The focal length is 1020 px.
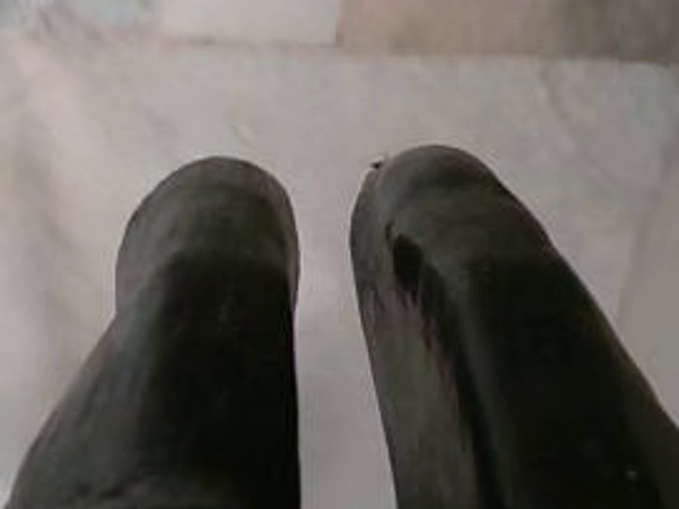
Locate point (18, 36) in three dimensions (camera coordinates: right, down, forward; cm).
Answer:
(-19.6, -13.2, 62.2)

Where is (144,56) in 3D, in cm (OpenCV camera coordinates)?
(-12.2, -12.1, 63.6)

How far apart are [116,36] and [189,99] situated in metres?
0.058

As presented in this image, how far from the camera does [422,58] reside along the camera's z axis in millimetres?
669

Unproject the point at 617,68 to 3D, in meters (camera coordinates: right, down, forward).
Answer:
(0.185, -0.122, 0.696)

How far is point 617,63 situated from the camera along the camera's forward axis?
696mm

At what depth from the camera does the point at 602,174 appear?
695 mm

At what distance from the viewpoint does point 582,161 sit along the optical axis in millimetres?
692

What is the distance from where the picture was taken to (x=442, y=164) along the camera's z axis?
0.294ft

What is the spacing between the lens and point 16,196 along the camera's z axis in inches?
24.47

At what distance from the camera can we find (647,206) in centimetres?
70.3

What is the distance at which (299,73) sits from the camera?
65.4 cm

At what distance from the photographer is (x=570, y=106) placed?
0.689 m
